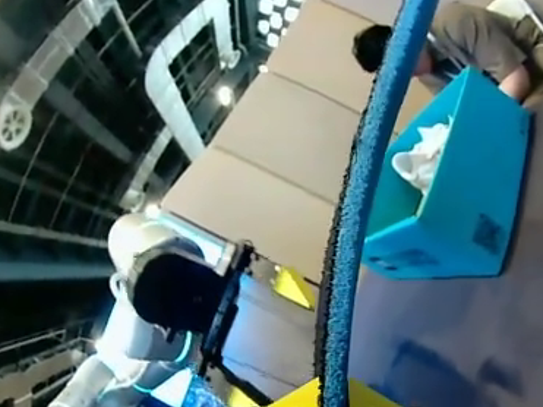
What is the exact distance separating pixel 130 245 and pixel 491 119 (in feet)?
1.73

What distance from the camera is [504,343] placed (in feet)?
0.77

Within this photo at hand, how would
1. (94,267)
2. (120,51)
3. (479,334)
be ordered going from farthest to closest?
(94,267)
(120,51)
(479,334)

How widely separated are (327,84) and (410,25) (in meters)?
2.58

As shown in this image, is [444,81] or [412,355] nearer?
[412,355]

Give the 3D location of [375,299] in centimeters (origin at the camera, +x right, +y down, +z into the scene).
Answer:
(24.8, 22.8, 68.3)

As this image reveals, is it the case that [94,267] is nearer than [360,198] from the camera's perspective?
No

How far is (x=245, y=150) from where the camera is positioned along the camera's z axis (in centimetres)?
233.5

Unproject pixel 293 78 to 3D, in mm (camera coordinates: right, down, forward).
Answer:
(139, -1064, 2462)

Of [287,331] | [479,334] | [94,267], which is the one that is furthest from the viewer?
[94,267]

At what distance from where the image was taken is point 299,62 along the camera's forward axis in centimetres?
244.6

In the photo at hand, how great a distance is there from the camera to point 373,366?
506 millimetres

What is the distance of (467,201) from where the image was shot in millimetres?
320

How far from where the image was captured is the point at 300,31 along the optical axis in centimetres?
242.1

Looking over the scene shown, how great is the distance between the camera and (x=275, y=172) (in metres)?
2.30

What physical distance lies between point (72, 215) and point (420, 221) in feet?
17.47

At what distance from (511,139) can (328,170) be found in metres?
1.96

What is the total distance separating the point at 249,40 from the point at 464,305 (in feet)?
20.13

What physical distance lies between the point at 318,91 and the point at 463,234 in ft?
7.70

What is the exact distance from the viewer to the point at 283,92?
244.5cm

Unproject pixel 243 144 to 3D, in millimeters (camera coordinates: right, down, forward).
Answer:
(-222, -457, 2345)

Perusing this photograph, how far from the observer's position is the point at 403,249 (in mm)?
418

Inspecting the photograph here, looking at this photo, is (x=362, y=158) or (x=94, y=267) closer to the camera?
(x=362, y=158)
